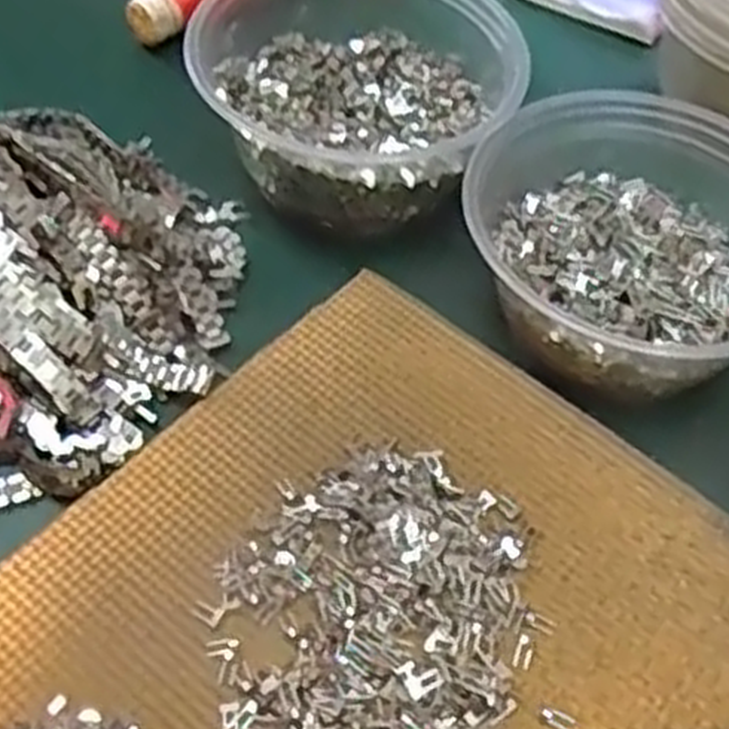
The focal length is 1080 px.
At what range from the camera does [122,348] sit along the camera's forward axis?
0.399 m

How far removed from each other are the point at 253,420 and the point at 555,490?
112 millimetres

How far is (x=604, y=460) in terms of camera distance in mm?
392

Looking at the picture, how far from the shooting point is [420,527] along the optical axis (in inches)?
14.21

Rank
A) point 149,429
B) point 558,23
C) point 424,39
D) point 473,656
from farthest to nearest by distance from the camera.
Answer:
point 558,23, point 424,39, point 149,429, point 473,656

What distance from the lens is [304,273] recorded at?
468mm

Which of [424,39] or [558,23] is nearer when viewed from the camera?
[424,39]

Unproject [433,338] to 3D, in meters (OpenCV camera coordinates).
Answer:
(0.027, -0.010, 0.419)

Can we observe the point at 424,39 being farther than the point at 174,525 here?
Yes

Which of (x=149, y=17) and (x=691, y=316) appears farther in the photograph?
(x=149, y=17)

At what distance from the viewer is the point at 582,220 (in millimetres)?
432

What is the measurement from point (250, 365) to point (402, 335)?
2.35 inches

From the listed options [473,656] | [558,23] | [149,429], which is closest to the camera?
[473,656]

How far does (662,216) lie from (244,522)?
0.208 meters

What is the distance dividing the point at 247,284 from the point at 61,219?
0.262ft

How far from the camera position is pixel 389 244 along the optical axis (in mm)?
470

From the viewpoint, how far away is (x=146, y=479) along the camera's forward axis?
37.5 cm

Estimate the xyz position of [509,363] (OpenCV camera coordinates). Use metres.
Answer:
(0.056, 0.000, 0.416)

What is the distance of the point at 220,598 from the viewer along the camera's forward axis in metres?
0.346

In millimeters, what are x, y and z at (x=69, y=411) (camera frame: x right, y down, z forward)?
(-104, 17, 385)

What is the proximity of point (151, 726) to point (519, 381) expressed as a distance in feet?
0.602

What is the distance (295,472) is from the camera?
37.7 centimetres

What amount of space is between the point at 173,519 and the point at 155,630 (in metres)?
0.040
